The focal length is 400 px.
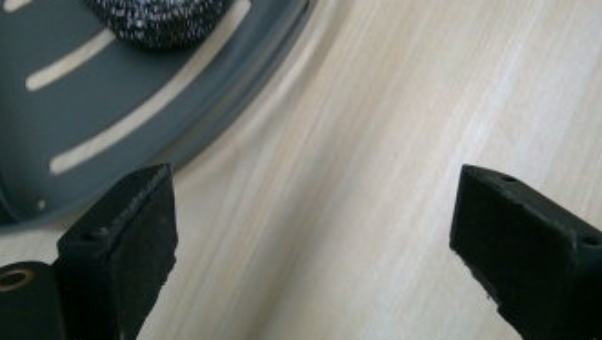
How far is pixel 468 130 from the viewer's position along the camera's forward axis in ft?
0.595

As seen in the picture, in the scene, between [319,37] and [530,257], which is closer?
[530,257]

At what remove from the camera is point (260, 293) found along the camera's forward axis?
168mm

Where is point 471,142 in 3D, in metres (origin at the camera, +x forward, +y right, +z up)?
(0.181, 0.076, 0.012)

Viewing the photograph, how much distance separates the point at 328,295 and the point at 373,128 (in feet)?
0.249

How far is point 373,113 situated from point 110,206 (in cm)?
13.0

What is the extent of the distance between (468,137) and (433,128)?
0.053 ft

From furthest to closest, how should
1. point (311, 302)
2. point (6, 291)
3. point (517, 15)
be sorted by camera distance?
point (517, 15) > point (311, 302) > point (6, 291)

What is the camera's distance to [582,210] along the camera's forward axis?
0.591 ft

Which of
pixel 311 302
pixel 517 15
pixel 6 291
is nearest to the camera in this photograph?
pixel 6 291

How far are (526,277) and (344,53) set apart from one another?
0.130 metres

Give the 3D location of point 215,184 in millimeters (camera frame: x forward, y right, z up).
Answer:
(172, -38, -6)

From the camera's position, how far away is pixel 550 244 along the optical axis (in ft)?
0.235

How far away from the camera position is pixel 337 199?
174mm

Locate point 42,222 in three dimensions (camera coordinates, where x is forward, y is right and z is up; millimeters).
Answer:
(127, -87, -18)

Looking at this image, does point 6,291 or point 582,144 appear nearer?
point 6,291

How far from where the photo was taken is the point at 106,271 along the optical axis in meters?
0.063

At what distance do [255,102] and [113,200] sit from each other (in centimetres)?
10.8

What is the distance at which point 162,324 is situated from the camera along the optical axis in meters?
0.164

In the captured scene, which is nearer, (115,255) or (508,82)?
(115,255)

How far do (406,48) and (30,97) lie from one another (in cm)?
17.4

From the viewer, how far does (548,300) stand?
7.2 centimetres

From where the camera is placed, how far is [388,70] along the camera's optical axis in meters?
0.182
